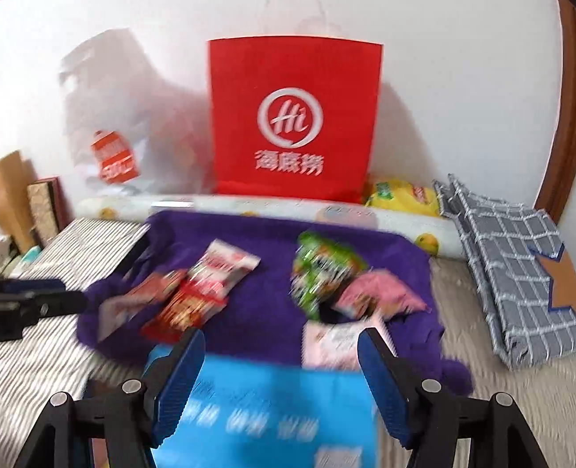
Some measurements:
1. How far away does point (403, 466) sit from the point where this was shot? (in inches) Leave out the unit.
5.4
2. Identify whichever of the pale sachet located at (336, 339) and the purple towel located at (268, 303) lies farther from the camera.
purple towel
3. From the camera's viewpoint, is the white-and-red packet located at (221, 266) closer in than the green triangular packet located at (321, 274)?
No.
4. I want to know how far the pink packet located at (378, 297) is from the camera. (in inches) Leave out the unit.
8.9
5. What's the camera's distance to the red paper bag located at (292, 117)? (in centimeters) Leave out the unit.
34.3
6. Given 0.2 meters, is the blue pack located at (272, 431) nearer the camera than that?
Yes.
